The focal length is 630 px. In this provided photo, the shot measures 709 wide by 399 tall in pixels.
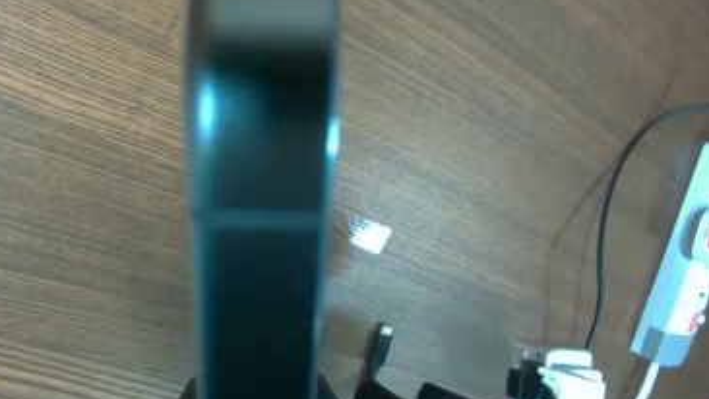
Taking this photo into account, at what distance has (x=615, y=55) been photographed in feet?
1.713

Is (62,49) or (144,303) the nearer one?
(62,49)

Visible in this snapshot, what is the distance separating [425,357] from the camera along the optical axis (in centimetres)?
48.9

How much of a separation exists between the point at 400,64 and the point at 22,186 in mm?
241

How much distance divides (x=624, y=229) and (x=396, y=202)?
25.3 centimetres

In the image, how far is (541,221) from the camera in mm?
523

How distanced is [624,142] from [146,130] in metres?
0.403

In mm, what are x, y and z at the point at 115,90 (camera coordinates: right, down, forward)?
(-126, -58, 315)

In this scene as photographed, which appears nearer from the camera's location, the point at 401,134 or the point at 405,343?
the point at 401,134

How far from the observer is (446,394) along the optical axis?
447 millimetres

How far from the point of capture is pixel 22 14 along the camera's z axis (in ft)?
0.925

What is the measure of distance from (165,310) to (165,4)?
17.5 cm

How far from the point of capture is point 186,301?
367 mm

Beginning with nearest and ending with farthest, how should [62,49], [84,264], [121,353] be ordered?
[62,49]
[84,264]
[121,353]

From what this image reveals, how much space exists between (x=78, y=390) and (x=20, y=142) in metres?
0.147

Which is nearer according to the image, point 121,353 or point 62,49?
point 62,49

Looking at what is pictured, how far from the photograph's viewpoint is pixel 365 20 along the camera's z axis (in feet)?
1.279

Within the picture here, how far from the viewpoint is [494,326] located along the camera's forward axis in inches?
20.60

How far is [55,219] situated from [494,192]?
1.027ft

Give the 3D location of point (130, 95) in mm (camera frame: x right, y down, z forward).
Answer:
(-119, -55, 320)

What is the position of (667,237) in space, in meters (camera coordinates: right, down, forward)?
(0.281, 0.034, 0.622)

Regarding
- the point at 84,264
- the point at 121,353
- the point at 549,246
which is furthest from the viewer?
the point at 549,246

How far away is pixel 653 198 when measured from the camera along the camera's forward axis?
596 mm
